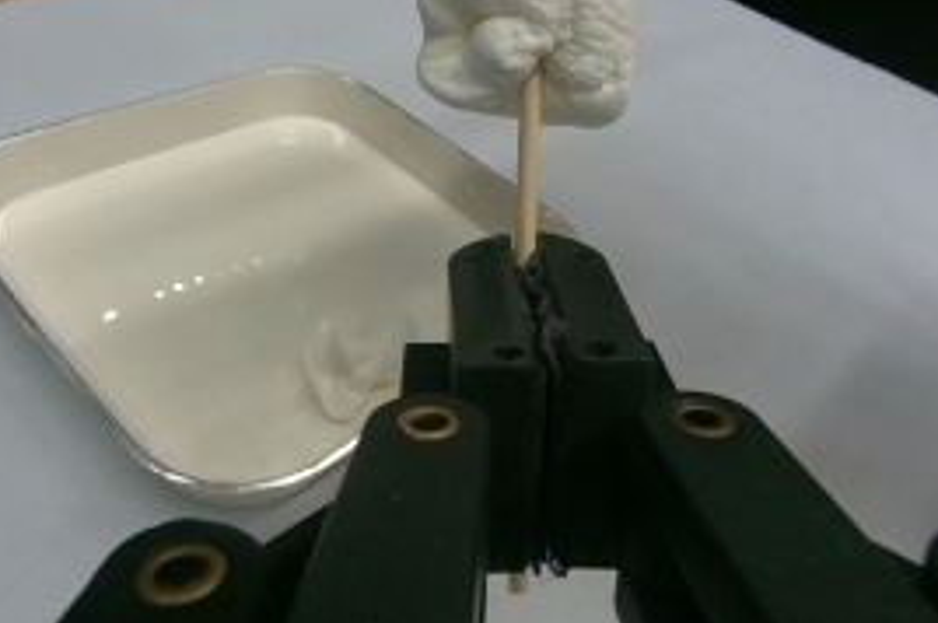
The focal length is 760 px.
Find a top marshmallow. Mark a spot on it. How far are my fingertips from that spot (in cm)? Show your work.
Where the fingertips would meet: at (512, 327), depth ≈ 11.4 cm
Top marshmallow: at (526, 1), depth ≈ 11.2 cm
Forward = object depth − fingertip depth = 11.2 − 11.4 = -0.2 cm
Right of the fingertips ≈ 0.2 cm
Down from the fingertips ≈ -4.8 cm
Distance = √(forward² + right² + down²) = √((-0.2)² + 0.2² + (-4.8)²) = 4.8 cm
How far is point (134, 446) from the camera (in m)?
0.16
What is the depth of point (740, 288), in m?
0.28
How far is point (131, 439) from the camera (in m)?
0.17
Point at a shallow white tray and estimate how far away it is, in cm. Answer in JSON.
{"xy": [222, 215], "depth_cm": 25.2}
